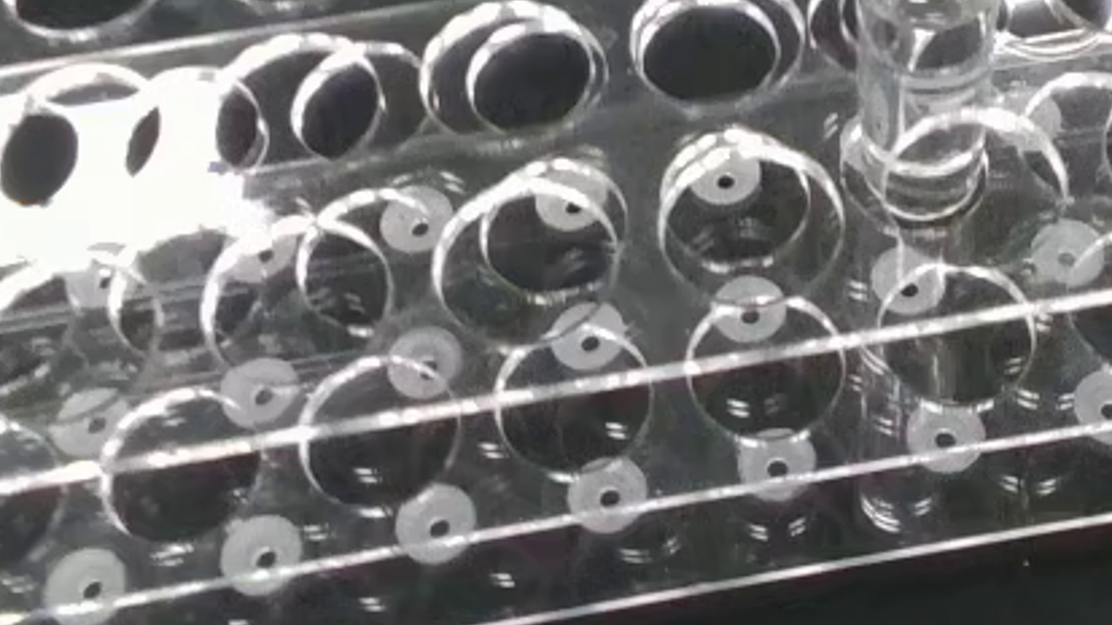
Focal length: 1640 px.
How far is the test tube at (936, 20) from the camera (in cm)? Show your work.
True size: about 1.5 cm
Endpoints: (856, 18), (999, 22)
Apparent size = sqrt((999 - 856)^2 + (22 - 18)^2) = 143 px
Depth = focal length * true size / apparent size = 1640 * 1.5 / 143 = 17.2 cm
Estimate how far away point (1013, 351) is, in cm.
20.3
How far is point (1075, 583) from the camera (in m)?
0.22
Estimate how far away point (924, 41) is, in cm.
17.6
